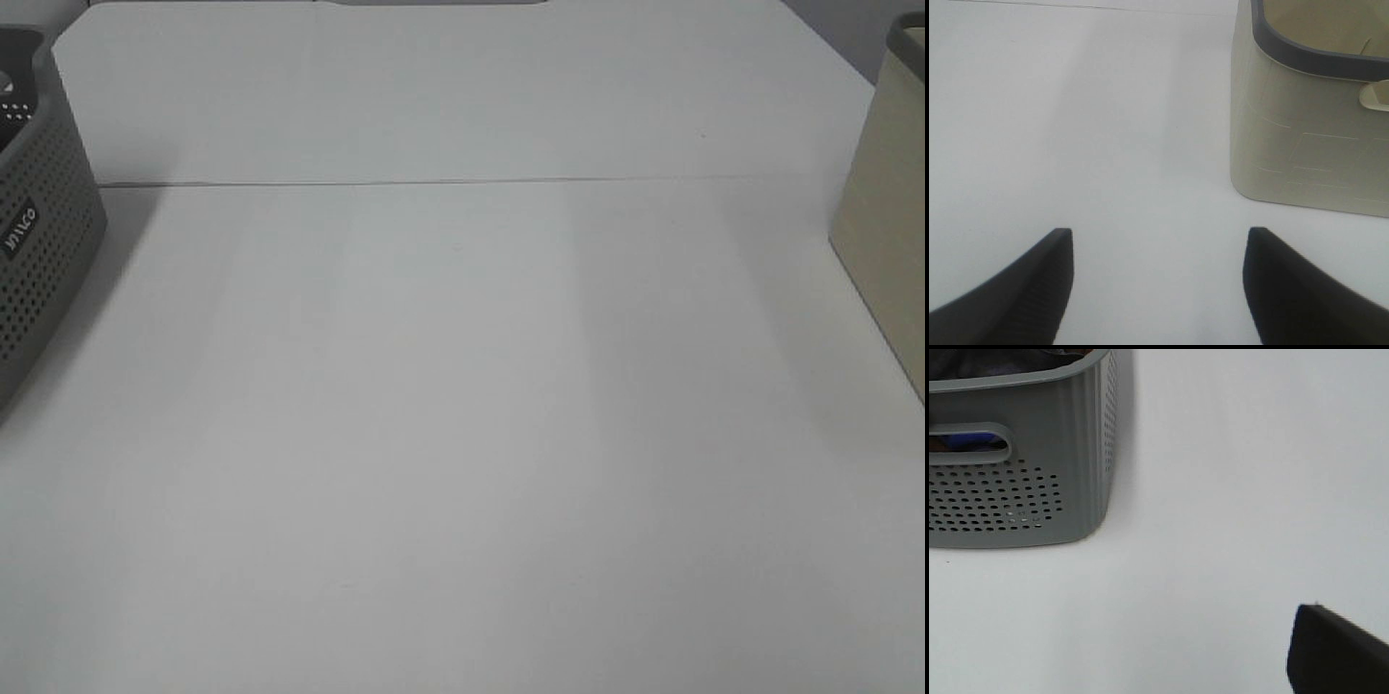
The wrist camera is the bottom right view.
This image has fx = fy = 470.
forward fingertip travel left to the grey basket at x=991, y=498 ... 251 millimetres
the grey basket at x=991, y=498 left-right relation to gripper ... Left
